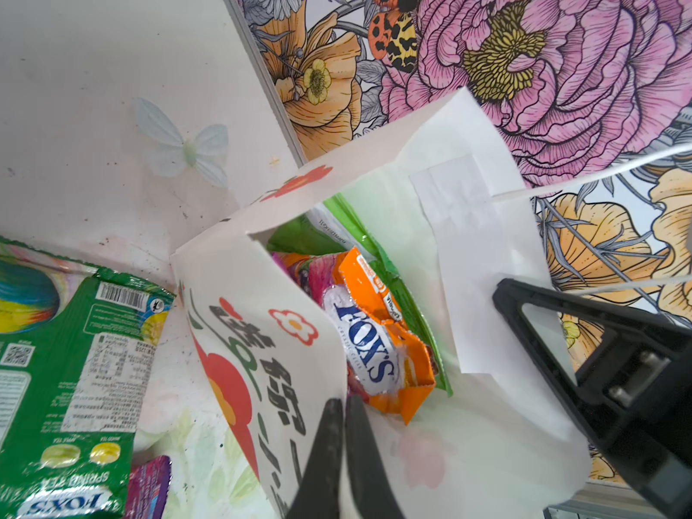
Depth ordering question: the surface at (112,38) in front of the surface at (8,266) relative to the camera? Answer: no
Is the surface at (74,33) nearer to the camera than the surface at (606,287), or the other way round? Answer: the surface at (74,33)
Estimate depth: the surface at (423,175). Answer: 18.7 cm
